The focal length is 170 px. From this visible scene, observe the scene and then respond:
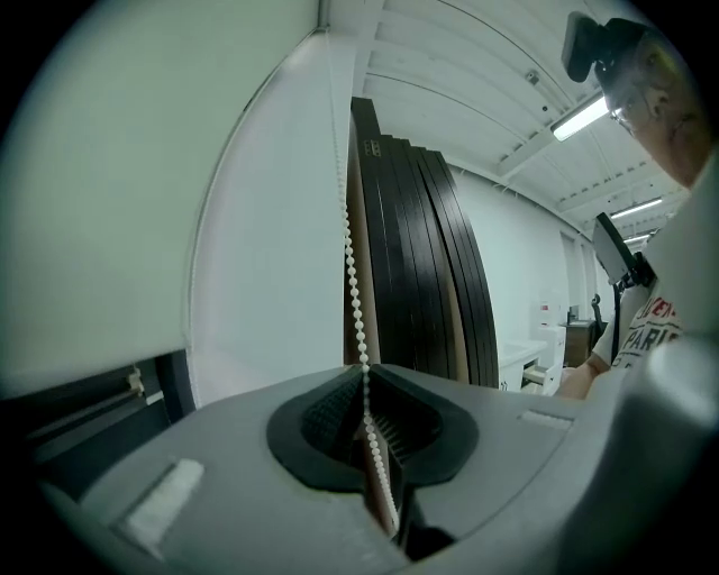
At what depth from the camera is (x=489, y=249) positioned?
5.036ft

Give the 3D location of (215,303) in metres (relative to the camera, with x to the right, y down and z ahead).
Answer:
(-0.209, 0.029, 0.199)

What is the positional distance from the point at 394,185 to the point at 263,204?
36.3cm

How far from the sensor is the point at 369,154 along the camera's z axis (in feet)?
1.025

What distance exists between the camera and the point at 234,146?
0.224 metres

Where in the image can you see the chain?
(353, 281)

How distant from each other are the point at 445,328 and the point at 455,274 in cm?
15.2

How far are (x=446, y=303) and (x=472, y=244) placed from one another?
215mm

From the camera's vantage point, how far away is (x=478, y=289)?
0.445 metres

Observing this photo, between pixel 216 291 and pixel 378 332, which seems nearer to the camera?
pixel 216 291

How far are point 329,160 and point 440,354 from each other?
50.5 cm

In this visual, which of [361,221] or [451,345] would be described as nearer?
[361,221]

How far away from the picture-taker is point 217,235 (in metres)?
0.208

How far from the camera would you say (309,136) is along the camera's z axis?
253 mm

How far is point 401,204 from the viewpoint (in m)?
0.432

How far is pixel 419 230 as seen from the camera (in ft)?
1.414

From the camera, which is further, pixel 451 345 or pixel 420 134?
pixel 420 134

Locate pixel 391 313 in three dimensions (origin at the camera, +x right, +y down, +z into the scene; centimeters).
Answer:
(5.3, 5.1, 28.4)
